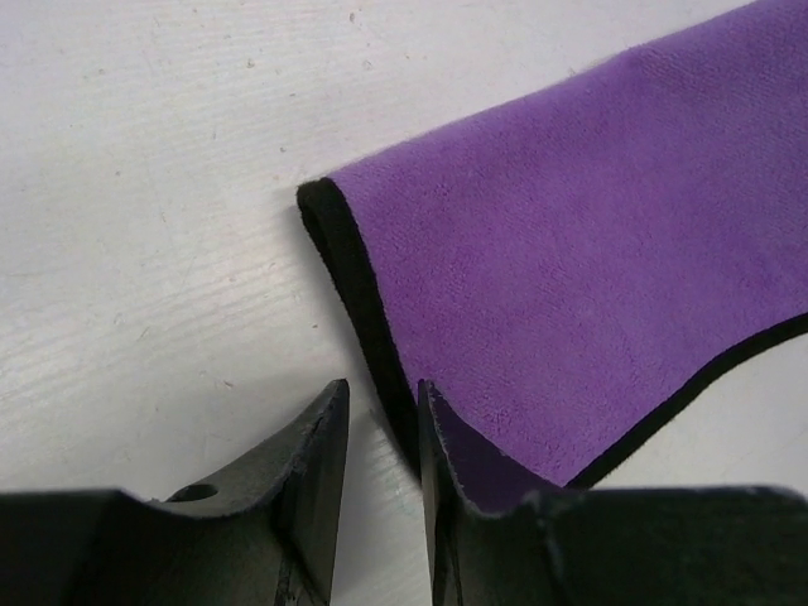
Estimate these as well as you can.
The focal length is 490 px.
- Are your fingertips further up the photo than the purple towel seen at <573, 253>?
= No.
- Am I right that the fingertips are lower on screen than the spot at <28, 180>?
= Yes.
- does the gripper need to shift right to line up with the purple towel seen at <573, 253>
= Yes.
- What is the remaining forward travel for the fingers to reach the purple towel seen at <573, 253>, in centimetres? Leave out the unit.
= 6.6
